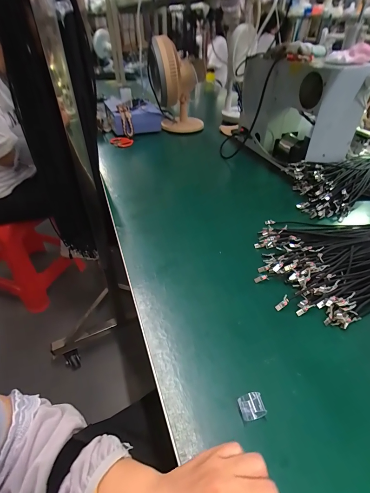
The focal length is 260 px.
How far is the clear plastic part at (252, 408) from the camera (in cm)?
30.6
